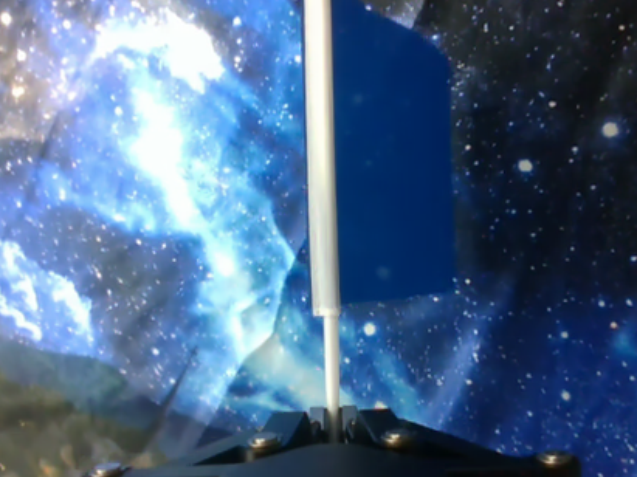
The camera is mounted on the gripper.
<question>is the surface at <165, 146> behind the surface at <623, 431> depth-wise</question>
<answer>Yes.</answer>
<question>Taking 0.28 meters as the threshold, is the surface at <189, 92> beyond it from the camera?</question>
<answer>Yes.</answer>
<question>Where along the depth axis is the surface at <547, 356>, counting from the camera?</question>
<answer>Approx. 0.435 meters.</answer>
